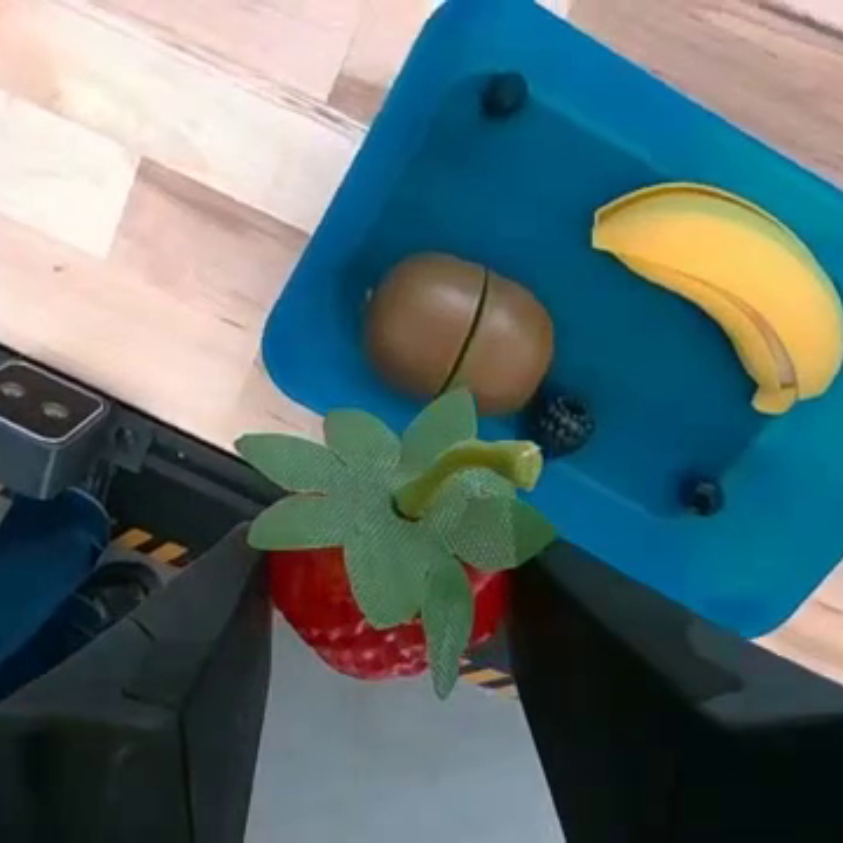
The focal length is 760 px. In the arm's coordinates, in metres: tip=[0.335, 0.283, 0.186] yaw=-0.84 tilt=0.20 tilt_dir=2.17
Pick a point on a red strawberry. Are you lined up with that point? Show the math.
Red strawberry: pixel (373, 654)
Spot straight below the gripper: (398, 549)
Gap right in the picture ≈ 0.000 m
Gap up in the picture ≈ -0.005 m
Picture right, in the arm's axes = (cos(yaw), sin(yaw)) = (cos(-0.84), sin(-0.84)) = (0.667, -0.745)
Picture up, in the arm's axes = (-sin(yaw), cos(yaw)) = (0.745, 0.667)
Move = gap right · picture right + gap up · picture up = 0.000 · (0.667, -0.745) + (-0.005) · (0.745, 0.667) = (-0.004, -0.003) m
New position = tip + move = (0.335, 0.283) + (-0.004, -0.003) = (0.331, 0.280) m
Length of the move = √((-0.004)² + (-0.003)²) = 0.005 m
Lined up (within 0.02 m)? 0.005 < 0.02, so yes
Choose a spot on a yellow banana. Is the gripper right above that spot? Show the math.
Yellow banana: pixel (687, 232)
Spot straight below the gripper: (398, 549)
Gap right in the picture ≈ 0.072 m
Gap up in the picture ≈ 0.031 m
Picture right, in the arm's axes = (cos(yaw), sin(yaw)) = (cos(-0.84), sin(-0.84)) = (0.667, -0.745)
Picture up, in the arm's axes = (-sin(yaw), cos(yaw)) = (0.745, 0.667)
Move = gap right · picture right + gap up · picture up = 0.072 · (0.667, -0.745) + 0.031 · (0.745, 0.667) = (0.071, -0.033) m
New position = tip + move = (0.335, 0.283) + (0.071, -0.033) = (0.406, 0.250) m
Length of the move = √(0.071² + (-0.033)²) = 0.078 m
Lined up (within 0.02 m)? 0.078 ≥ 0.02, so no
